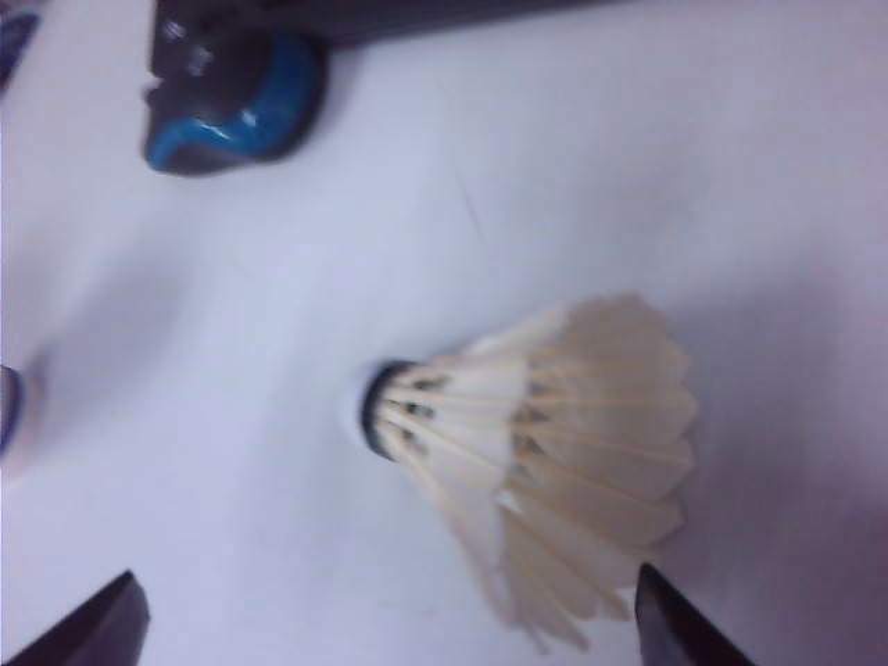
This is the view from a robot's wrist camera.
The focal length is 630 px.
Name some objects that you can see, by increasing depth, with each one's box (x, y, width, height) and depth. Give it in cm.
1. black plastic object: [359, 361, 54, 100]; 15.9 cm
2. blue and black computer mouse: [144, 29, 182, 146]; 24.0 cm
3. black plastic object: [144, 0, 444, 175]; 24.1 cm
4. black plastic object: [0, 366, 22, 86]; 27.2 cm

